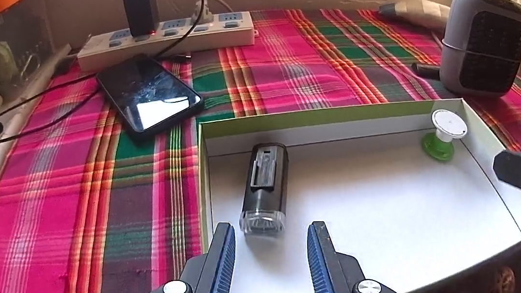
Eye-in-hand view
> Write the position of the small flashlight relative to the camera as x, y, z, in mm, using the axes x right, y down, z forward.
(-4, 36, 173)
> Where is the white power strip located with respect to the camera? Answer as x, y, z in mm, with axes x right, y down, z forward.
(-51, -164, 365)
